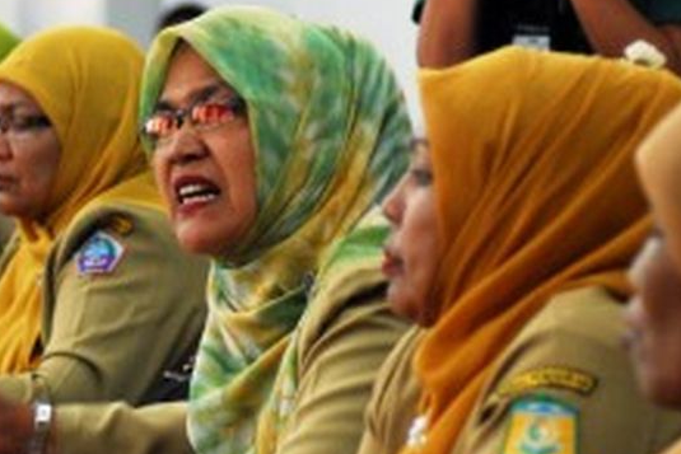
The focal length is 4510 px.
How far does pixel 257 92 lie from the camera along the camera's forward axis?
5.06m

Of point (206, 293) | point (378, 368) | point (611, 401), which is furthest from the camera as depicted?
point (206, 293)

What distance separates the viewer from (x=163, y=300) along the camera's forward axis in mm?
6153

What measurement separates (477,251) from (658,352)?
0.82m

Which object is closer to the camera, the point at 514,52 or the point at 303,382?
the point at 514,52

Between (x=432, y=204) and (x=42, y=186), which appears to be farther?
(x=42, y=186)

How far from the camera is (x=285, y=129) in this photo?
507cm

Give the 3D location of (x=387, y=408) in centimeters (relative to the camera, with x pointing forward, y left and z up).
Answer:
(404, -4, -16)

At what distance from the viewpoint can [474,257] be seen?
12.4 feet

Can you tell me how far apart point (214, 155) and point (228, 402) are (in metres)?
0.29

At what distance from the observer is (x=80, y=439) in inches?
209

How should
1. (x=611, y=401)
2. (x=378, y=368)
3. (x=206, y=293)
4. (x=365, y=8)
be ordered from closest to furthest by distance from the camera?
1. (x=611, y=401)
2. (x=378, y=368)
3. (x=206, y=293)
4. (x=365, y=8)

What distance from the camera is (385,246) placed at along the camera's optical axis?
13.7 ft

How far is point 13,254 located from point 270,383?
228 centimetres

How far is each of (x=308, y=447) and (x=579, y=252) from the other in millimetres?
732

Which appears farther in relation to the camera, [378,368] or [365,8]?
[365,8]

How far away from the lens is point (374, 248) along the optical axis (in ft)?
15.6

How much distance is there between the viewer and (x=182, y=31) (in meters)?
5.14

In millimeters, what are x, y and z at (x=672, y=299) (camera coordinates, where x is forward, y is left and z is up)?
(2932, -216, -47)

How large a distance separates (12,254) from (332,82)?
2230 mm

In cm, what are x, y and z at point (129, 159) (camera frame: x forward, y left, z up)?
(687, 32, 10)

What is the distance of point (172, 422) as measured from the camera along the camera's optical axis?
213 inches

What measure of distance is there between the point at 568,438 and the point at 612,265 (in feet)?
1.04
